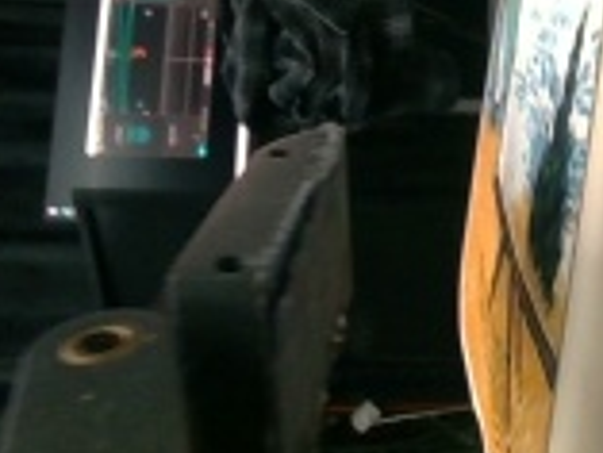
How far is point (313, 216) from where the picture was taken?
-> 0.1 meters
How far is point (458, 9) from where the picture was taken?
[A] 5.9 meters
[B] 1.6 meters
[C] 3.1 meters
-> [B] 1.6 meters
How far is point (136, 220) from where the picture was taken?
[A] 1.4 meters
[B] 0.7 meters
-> [A] 1.4 meters
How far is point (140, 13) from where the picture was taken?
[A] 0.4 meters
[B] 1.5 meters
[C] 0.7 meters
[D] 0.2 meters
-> [B] 1.5 meters
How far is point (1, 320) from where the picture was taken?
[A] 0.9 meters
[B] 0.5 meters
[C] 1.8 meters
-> [C] 1.8 meters
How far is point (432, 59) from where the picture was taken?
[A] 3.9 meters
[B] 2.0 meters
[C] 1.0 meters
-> [C] 1.0 meters
